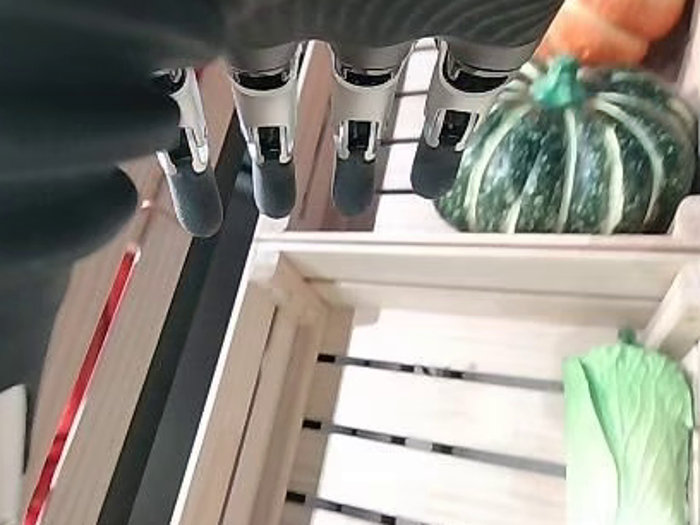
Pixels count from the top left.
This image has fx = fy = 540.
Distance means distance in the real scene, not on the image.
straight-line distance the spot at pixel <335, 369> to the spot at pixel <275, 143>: 17.7 in
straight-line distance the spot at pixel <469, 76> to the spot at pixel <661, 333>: 15.9 in
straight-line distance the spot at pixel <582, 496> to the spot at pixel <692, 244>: 8.1 in
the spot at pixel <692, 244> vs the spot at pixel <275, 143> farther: The spot at pixel <692, 244>
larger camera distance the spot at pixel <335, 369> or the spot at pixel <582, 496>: The spot at pixel <335, 369>
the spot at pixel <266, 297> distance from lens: 20.0 in
